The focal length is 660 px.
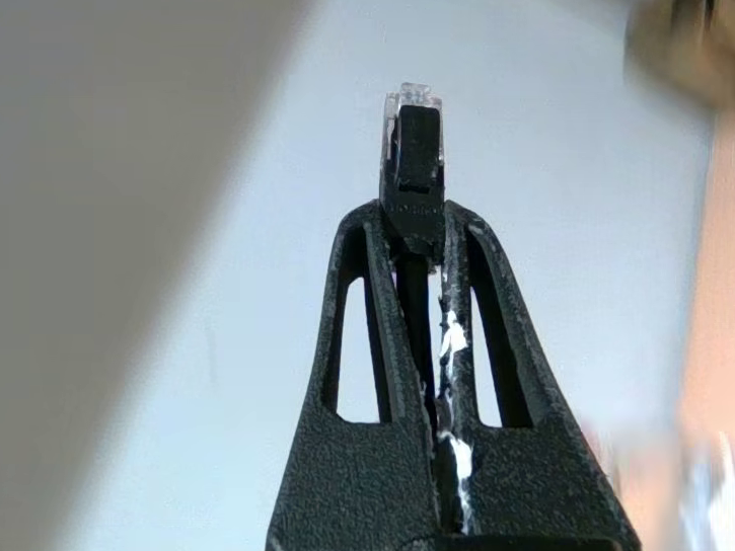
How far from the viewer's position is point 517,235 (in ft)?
1.67

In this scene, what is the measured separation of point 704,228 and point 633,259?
72 mm

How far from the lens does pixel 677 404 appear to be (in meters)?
0.51

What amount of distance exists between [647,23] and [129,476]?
50.8 cm

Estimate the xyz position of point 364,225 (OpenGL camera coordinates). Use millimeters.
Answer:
(-1, 8, -111)

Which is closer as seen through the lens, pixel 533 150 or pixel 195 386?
pixel 195 386

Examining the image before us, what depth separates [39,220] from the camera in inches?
15.73

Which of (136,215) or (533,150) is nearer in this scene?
(136,215)

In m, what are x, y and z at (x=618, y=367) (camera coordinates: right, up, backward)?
(0.193, -0.070, -0.512)

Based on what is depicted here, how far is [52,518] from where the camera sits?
364 millimetres

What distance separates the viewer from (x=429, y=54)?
524 mm

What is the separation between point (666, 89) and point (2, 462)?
568 millimetres

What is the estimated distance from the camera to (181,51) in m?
0.46

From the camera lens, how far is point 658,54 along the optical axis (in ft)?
1.73

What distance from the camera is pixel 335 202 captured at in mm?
466

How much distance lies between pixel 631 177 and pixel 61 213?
0.45 meters

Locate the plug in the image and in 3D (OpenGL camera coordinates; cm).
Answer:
(413, 155), at (0.8, 2.1, -11.7)
